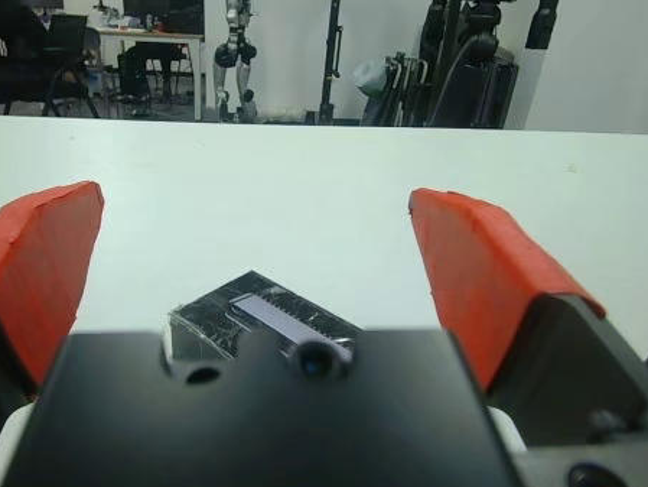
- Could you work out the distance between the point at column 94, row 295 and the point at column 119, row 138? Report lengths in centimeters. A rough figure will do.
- 43 cm
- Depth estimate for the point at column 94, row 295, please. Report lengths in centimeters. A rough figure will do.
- 26 cm
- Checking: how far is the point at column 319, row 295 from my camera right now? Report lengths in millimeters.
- 278 mm
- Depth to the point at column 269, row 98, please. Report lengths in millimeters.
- 3114 mm
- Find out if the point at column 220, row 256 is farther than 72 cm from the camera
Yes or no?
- no
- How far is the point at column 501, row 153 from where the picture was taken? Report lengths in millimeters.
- 613 mm
